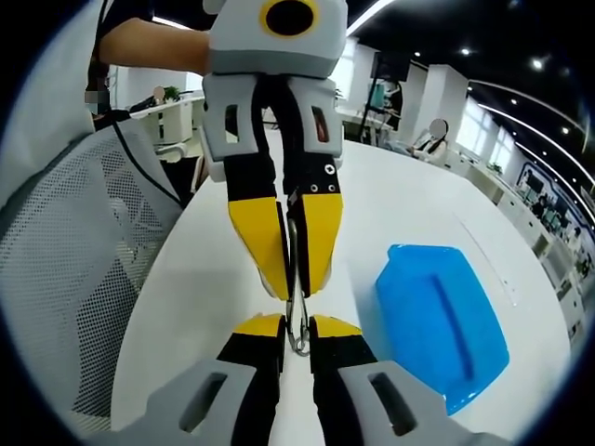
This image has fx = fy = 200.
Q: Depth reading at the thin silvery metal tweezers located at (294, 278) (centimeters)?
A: 8.8
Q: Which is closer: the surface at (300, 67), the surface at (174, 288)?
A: surface at (300, 67)
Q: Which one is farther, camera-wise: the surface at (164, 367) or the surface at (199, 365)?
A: surface at (164, 367)
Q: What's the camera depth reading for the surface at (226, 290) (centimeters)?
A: 17.1
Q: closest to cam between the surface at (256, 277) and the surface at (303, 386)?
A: surface at (303, 386)
